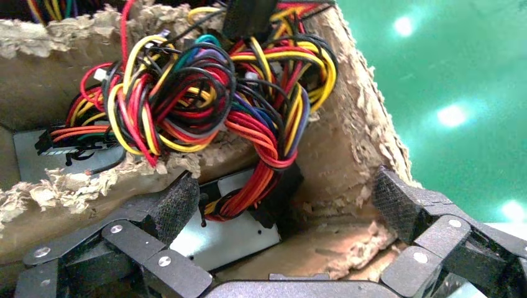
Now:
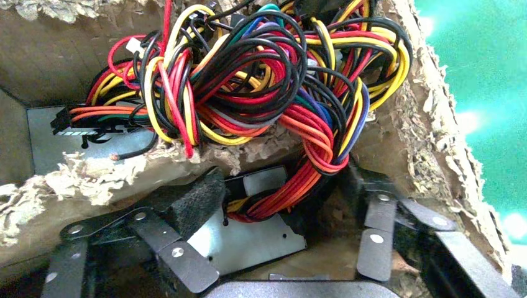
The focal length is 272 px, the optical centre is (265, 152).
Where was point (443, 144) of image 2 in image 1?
[376, 134]
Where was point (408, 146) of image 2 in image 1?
[351, 138]
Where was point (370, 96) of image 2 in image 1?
[311, 99]
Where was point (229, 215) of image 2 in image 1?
[206, 217]
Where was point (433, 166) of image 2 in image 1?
[372, 153]
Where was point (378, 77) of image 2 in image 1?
[316, 83]
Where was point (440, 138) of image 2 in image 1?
[374, 129]
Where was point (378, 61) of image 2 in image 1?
[313, 69]
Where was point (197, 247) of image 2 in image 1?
[179, 248]
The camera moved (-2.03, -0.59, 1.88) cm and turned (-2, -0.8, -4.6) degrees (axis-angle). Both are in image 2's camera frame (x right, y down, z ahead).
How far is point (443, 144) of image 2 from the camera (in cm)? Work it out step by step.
In image 1: (376, 134)
Lens distortion: small
Without the rotation = (376, 134) rotated by (2, 0.8, 4.6) degrees = (382, 134)
Shift in x = 382 - 443 = -61 px
Pixels from centre = 382 - 265 = 117 px
Depth = (focal length * move right - pixels from centre * move ahead) / shift = (272 * (-2.03) - 117 * 1.88) / (-61) = (-552.16 - 219.96) / (-61) = -772.12 / (-61) = 12.7 cm
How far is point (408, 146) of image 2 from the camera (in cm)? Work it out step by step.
In image 1: (351, 138)
Lens distortion: small
Without the rotation = (351, 138) rotated by (2, 0.8, 4.6) degrees = (357, 136)
Shift in x = 357 - 408 = -51 px
Pixels from centre = 357 - 265 = 92 px
Depth = (focal length * move right - pixels from centre * move ahead) / shift = (272 * (-2.03) - 92 * 1.88) / (-51) = (-552.16 - 172.96) / (-51) = -725.12 / (-51) = 14.2 cm
